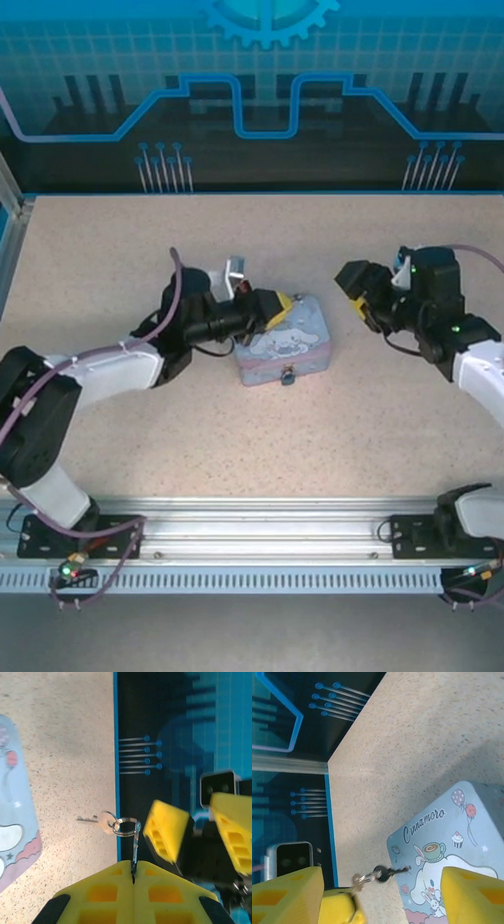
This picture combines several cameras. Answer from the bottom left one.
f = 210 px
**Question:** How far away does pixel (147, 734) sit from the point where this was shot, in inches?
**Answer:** 26.3

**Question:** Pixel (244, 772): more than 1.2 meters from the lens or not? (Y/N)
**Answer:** N

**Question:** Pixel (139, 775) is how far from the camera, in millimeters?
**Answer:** 684

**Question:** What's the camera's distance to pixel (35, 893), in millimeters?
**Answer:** 298

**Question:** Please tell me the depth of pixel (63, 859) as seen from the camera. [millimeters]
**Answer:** 365

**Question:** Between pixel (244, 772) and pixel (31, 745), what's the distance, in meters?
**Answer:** 0.571

